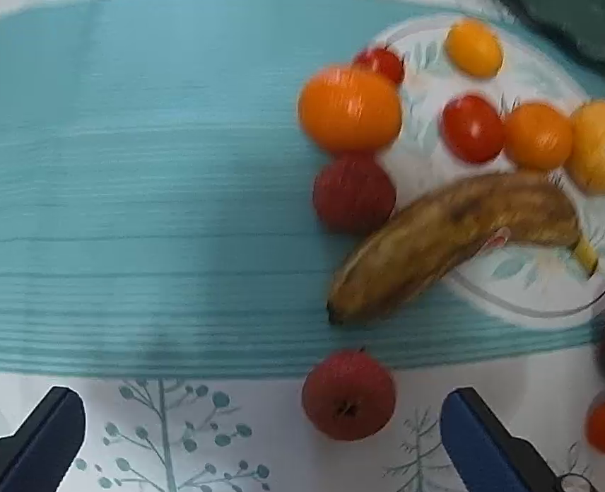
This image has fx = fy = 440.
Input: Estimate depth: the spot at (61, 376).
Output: approx. 0.152 m
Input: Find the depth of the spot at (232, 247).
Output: approx. 0.181 m
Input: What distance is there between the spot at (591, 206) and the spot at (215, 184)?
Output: approx. 0.216 m
